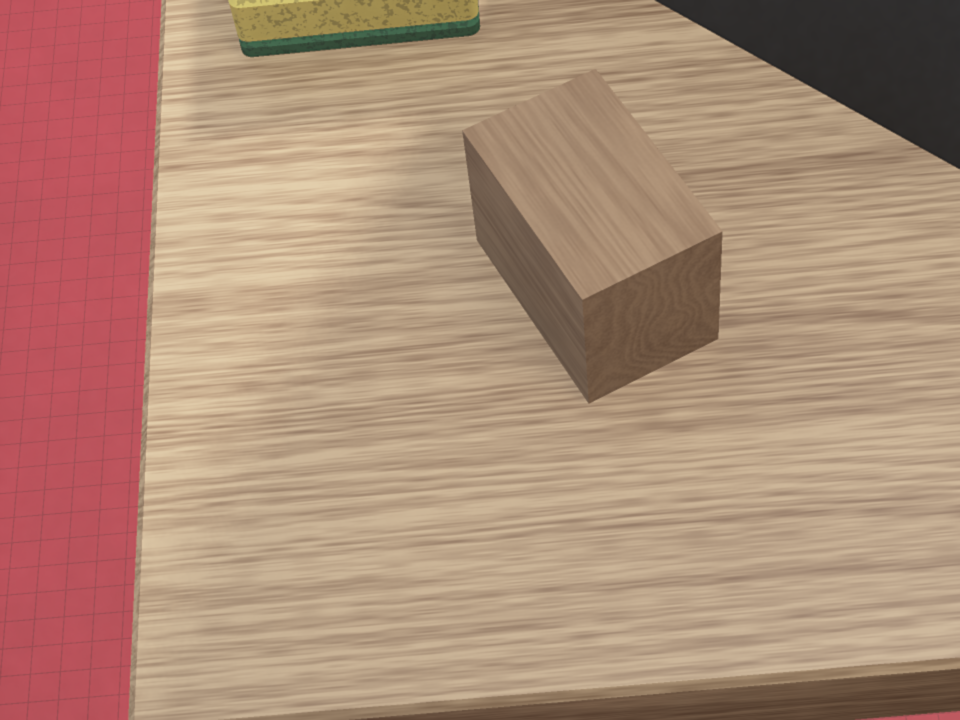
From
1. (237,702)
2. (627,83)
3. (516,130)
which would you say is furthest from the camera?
(627,83)

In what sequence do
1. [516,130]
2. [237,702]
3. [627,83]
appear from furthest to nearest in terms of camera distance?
[627,83], [516,130], [237,702]

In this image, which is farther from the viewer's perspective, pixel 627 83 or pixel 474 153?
pixel 627 83

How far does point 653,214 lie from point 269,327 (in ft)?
0.380

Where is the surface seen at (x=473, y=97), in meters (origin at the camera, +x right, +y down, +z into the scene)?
(-0.002, -0.078, 0.587)

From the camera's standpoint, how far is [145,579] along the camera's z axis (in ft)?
1.661

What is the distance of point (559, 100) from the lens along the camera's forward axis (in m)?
0.521

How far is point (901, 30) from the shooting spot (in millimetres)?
534

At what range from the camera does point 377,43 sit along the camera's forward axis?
599mm

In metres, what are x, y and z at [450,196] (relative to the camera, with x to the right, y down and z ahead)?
(-0.008, -0.047, 0.567)

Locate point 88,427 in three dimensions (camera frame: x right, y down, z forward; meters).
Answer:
(-0.272, 0.047, 1.379)

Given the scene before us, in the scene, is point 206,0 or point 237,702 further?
point 206,0

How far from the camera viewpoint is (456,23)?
1.954 ft

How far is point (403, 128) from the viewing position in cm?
58.2

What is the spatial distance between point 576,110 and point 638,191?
3.2 centimetres

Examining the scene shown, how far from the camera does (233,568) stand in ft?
1.660

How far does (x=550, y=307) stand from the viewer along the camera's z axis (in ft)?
1.694

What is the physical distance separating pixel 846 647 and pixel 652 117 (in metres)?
0.174

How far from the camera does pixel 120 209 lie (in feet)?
4.871

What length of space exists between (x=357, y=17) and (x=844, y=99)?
14.5 cm

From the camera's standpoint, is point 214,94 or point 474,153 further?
point 214,94

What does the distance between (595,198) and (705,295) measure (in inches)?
1.54

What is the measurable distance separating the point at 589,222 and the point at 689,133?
8.8cm
